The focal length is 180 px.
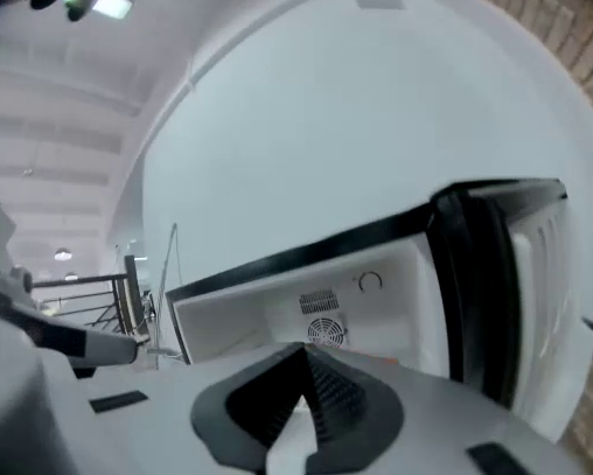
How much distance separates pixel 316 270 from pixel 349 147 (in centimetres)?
50.0

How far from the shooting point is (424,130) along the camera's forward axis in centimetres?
40.4

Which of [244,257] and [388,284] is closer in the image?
[388,284]

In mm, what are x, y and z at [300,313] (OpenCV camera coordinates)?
(8, 168, 368)

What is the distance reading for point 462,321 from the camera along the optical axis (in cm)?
9.6

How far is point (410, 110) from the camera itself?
16.61 inches

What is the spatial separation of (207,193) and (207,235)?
0.217m

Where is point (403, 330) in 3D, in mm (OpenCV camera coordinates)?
(202, 175, 272)

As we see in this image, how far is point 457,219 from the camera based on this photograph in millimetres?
96

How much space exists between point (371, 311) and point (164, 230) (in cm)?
136.9

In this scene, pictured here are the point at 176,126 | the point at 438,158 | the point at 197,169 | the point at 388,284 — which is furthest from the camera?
the point at 176,126

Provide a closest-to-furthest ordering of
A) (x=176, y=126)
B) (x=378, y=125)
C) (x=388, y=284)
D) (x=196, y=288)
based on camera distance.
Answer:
(x=196, y=288) → (x=388, y=284) → (x=378, y=125) → (x=176, y=126)

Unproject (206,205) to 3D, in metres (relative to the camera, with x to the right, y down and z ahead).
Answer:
(-0.461, -0.165, 0.850)

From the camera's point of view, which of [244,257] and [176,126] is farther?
[176,126]

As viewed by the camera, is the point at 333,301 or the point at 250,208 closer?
the point at 333,301

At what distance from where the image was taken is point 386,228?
130 millimetres

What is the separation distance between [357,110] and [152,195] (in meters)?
1.635

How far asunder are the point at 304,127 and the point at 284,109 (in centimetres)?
15.8

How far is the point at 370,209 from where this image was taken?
472mm

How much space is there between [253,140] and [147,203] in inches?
52.10

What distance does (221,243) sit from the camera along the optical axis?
2.532 ft

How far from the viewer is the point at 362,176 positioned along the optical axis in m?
0.489

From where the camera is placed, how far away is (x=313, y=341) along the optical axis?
34.9 cm
